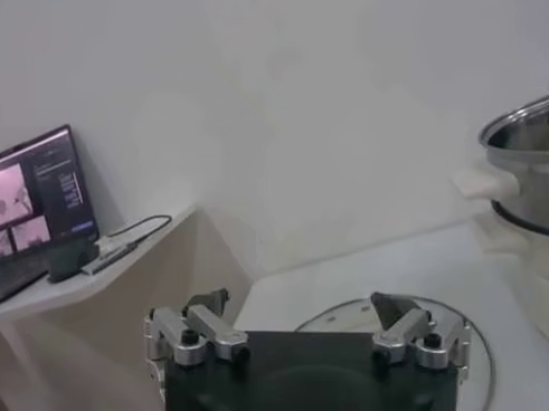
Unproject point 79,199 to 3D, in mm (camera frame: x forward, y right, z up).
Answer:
(798, -416, 13)

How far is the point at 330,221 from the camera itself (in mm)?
735

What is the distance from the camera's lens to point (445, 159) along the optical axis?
65.6 cm

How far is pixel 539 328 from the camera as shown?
37.4cm

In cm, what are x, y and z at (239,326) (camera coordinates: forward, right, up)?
(64.5, -6.0, -21.2)

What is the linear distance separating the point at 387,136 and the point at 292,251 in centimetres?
29.8

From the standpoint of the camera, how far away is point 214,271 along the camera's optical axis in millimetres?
826

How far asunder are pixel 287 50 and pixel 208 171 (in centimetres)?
28.2

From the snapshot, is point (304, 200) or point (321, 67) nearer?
point (321, 67)

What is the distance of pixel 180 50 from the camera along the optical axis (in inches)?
28.10

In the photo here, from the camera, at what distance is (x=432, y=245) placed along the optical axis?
0.641m

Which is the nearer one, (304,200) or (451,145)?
(451,145)

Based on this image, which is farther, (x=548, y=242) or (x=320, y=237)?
(x=320, y=237)

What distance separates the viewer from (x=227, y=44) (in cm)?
69.1

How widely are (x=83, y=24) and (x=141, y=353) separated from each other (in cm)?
76.5

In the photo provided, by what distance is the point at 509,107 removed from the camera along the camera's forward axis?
613 mm

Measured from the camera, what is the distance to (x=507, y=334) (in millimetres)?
401

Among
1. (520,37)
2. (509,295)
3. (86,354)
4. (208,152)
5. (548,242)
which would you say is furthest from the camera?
(86,354)

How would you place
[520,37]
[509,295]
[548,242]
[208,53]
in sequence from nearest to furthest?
[548,242] < [509,295] < [520,37] < [208,53]

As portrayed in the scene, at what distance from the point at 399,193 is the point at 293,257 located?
0.251 meters

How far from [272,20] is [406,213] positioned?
435 millimetres

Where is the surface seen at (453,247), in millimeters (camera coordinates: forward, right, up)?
(606, 301, -71)

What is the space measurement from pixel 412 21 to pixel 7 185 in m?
0.915
